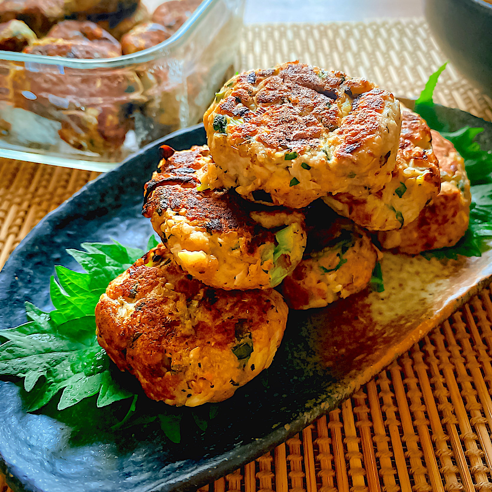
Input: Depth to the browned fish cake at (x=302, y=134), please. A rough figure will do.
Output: I'd estimate 23 centimeters.
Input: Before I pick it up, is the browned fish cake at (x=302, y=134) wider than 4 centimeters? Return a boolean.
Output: True
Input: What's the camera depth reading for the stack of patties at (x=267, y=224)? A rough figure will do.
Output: Estimated at 24 centimeters.
